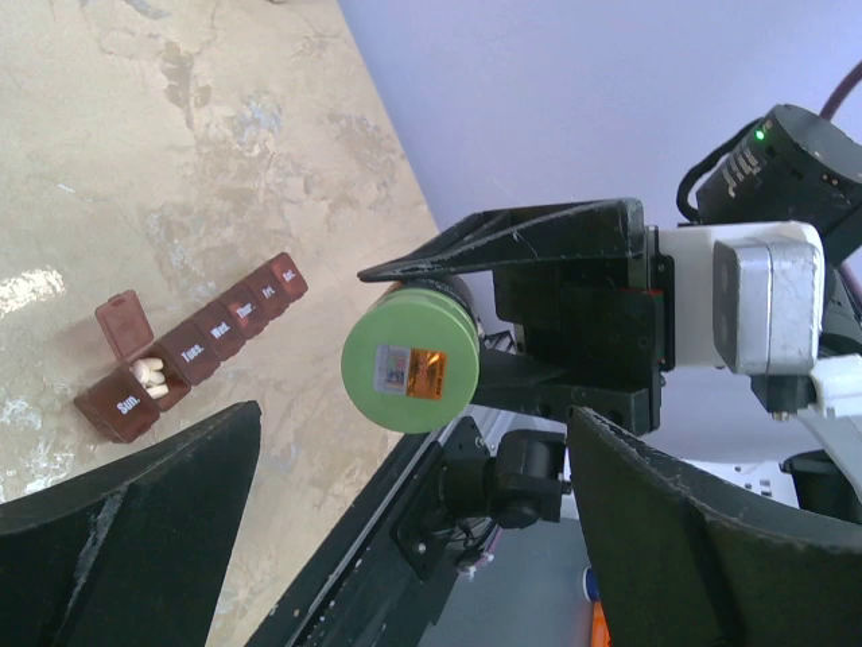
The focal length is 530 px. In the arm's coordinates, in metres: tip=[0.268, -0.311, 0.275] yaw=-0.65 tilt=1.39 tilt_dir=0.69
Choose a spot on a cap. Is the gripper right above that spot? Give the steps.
Cap: pixel (410, 367)
Where the gripper would land: (45, 490)
Error right in the image ~ 0.022 m
Error up in the image ~ 0.026 m
Image right, in the arm's axes = (cos(yaw), sin(yaw)) = (cos(-0.65), sin(-0.65)) = (0.796, -0.605)
Image up, in the arm's axes = (-sin(yaw), cos(yaw)) = (0.605, 0.796)
Move = error right * image right + error up * image up = 0.022 * (0.796, -0.605) + 0.026 * (0.605, 0.796) = (0.033, 0.007) m
Goal = tip + move = (0.268, -0.311) + (0.033, 0.007) = (0.301, -0.304) m
Length of the move = sqrt(0.033**2 + 0.007**2) = 0.034 m
Lined up (within 0.02 m)? 0.034 >= 0.02, so no
